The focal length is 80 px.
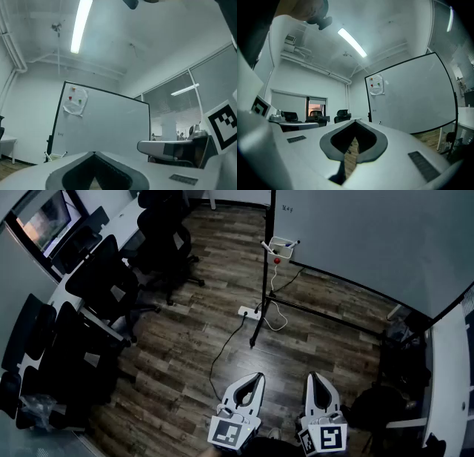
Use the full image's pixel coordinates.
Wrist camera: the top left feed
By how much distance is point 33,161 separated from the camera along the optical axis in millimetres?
1077

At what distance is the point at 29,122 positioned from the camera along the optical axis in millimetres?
1403

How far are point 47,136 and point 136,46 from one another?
3679mm

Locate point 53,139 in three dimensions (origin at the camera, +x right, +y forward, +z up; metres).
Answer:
(-0.545, 0.517, -0.374)

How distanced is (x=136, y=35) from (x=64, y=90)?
2371 mm

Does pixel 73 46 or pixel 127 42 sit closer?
pixel 73 46

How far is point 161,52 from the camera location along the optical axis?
2.198 metres

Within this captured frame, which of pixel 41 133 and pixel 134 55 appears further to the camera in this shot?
pixel 134 55

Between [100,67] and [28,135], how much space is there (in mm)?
3286

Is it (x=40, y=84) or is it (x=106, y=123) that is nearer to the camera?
(x=106, y=123)

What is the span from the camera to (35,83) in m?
1.873

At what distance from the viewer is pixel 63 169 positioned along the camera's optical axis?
4.4 centimetres

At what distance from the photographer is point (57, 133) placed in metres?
0.555

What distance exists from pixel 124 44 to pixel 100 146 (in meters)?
2.664

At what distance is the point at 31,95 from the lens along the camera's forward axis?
168.5cm

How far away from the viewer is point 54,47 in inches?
81.23

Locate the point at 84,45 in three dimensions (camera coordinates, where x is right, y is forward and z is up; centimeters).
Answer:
(-91.1, 229.2, 152.0)
